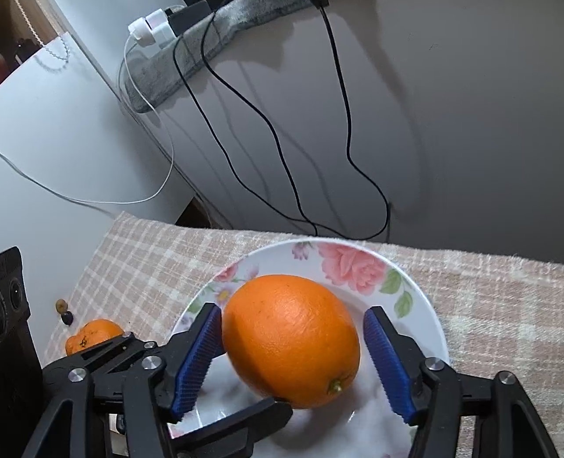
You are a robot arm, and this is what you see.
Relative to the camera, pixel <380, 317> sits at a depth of 10.2 cm.
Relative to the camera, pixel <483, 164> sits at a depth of 25.3 cm.
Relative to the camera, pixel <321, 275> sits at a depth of 16.6 cm.
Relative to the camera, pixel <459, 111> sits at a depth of 22.3 cm.
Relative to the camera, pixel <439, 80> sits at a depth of 20.9 cm.
